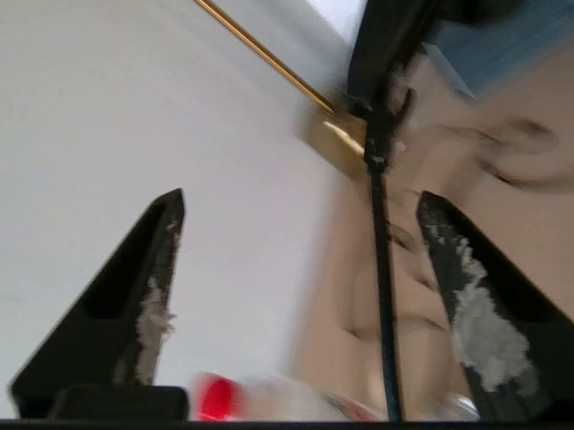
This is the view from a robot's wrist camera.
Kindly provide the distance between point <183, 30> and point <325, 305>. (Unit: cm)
41.9 centimeters or so.
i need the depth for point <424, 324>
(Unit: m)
About 0.415 meters.
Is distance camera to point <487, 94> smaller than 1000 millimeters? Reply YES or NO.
YES.
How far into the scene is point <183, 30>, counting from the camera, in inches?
The depth is 20.4 inches.
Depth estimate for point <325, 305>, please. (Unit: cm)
That's 52.8 centimeters.
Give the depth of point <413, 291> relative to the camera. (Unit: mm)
The depth is 443 millimeters.
